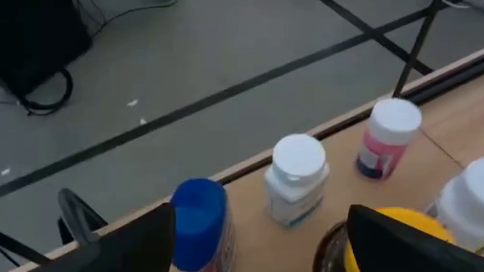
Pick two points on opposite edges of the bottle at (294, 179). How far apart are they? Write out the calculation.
Physical size ≈ 4.9 cm
Endpoints: (266, 173), (323, 187)
Apparent size = √((323 − 266)² + (187 − 173)²) = 59 px
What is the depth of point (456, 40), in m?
1.749
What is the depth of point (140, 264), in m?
0.075
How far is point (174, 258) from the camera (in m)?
0.202
